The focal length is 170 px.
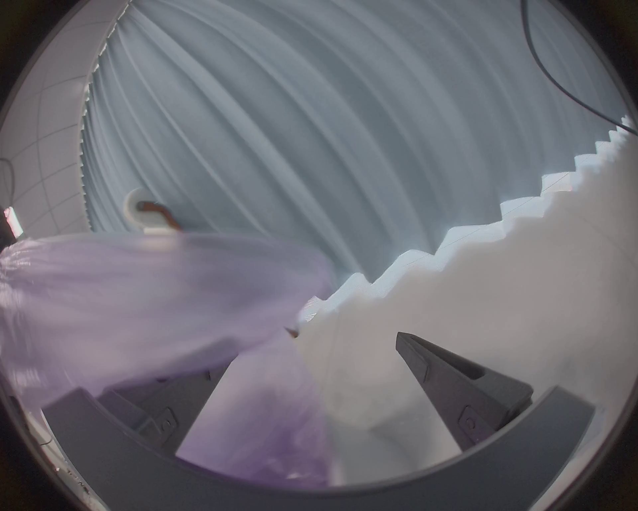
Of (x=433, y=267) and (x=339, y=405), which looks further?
(x=433, y=267)

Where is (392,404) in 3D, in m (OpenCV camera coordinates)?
(0.137, 0.273, 0.241)

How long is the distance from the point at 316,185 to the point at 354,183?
116 millimetres

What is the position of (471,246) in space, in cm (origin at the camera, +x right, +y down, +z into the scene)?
(43.0, -2.7, 38.7)

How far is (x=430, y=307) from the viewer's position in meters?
0.355

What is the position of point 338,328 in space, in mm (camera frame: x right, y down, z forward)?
(63, 229, 524)

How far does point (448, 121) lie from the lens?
10.40 inches

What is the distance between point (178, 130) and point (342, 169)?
1.890ft

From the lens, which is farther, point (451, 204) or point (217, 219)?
point (217, 219)

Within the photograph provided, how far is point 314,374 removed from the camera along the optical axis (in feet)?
1.383

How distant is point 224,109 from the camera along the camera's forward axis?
425mm

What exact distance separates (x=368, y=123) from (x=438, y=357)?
1.409ft

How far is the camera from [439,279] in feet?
1.303

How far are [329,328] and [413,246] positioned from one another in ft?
1.246

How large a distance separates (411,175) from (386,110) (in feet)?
0.591

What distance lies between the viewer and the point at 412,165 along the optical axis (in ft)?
1.249

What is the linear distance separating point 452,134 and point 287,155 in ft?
1.329

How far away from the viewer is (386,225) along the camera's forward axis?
50.9 centimetres

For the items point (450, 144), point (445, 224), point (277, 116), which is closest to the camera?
point (450, 144)

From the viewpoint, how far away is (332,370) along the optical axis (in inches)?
15.75

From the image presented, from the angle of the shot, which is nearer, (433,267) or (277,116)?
(277,116)

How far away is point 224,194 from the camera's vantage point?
589 mm

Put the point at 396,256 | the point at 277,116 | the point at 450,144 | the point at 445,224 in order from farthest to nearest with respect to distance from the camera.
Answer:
the point at 396,256 > the point at 445,224 > the point at 277,116 > the point at 450,144
